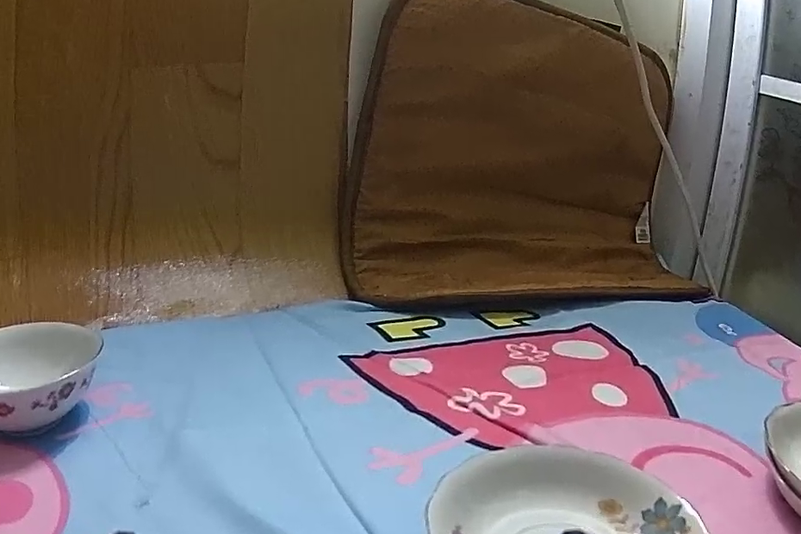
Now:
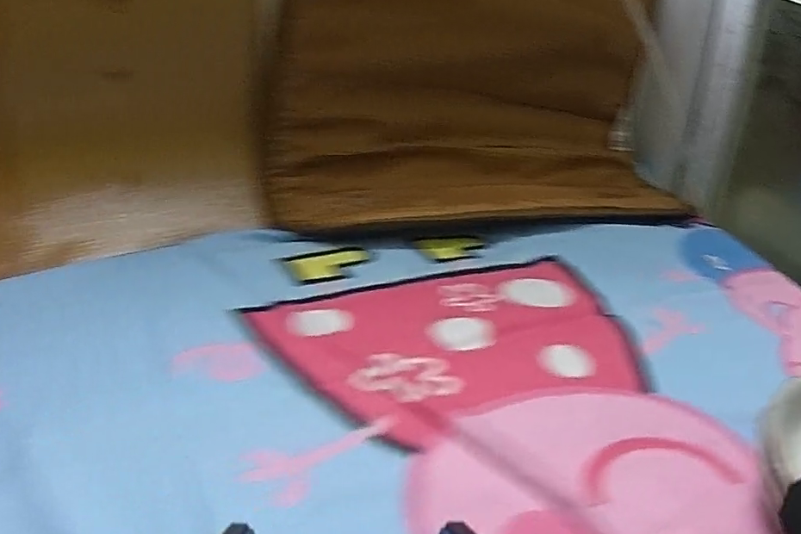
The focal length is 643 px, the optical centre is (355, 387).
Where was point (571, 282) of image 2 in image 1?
[607, 343]
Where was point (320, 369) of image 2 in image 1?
[416, 397]
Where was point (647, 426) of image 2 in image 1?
[675, 438]
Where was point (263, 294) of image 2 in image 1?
[360, 346]
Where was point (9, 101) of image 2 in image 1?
[134, 175]
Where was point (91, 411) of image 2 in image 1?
[234, 419]
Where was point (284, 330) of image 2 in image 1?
[383, 371]
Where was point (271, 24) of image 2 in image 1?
[356, 128]
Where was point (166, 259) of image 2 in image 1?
[271, 320]
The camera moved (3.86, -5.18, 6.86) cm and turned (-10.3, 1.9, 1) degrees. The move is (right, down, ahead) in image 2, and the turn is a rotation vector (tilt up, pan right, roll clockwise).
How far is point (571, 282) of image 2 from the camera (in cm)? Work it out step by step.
Same point in image 1: (607, 343)
Lens distortion: too large to triangulate
Depth by eye ~ 36.8 cm
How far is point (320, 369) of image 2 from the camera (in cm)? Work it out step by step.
Same point in image 1: (416, 397)
Lens distortion: small
With the camera's turn undone = (416, 397) rotated by (10.3, -1.9, -1) degrees = (394, 280)
Disparity in y = 280 - 369 = -89 px
Pixels from centre = 280 - 387 = -107 px
Depth = (focal length * move down - pixels from centre * move ahead) / disparity = (643 * (-5.18) - (-107) * 6.86) / (-89) = (-3330.74 - (-734.02)) / (-89) = -2596.72 / (-89) = 29.2 cm
